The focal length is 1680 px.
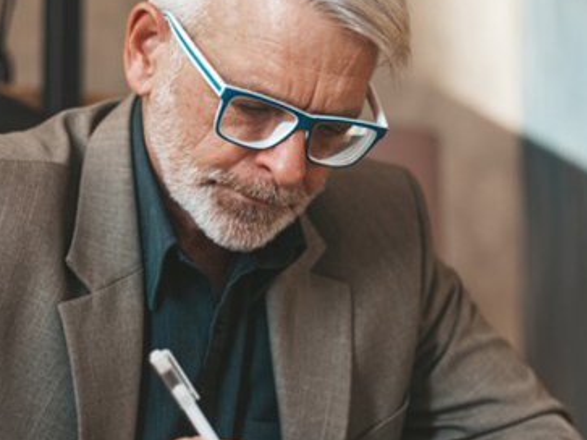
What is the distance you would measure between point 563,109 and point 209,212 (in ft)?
6.41

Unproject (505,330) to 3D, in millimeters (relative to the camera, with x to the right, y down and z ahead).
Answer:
(449, 235, 3561)

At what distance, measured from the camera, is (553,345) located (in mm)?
3441

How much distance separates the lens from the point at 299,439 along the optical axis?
65.4 inches

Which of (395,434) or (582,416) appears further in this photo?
(582,416)

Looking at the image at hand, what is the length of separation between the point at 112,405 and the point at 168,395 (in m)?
0.08

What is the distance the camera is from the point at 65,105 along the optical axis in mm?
2566

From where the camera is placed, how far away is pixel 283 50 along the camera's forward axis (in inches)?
62.0

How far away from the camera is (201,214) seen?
1648mm

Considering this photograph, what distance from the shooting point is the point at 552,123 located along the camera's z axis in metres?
3.50

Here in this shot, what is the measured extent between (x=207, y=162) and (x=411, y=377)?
0.37m

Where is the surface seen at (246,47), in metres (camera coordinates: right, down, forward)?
(-0.04, -0.16, 1.59)

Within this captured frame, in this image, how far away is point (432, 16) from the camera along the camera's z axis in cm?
365

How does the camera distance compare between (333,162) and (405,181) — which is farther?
(405,181)

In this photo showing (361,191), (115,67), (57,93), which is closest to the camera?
(361,191)

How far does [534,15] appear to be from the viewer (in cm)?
352

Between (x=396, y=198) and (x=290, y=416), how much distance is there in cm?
37

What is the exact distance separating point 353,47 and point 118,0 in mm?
1773

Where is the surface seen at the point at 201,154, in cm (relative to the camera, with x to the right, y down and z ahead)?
(-9, -6, 163)

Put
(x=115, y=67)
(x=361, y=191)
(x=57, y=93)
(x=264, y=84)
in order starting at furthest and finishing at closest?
(x=115, y=67) > (x=57, y=93) > (x=361, y=191) > (x=264, y=84)

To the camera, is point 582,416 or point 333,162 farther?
point 582,416

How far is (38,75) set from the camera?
10.3ft

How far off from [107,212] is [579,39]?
1.99 metres
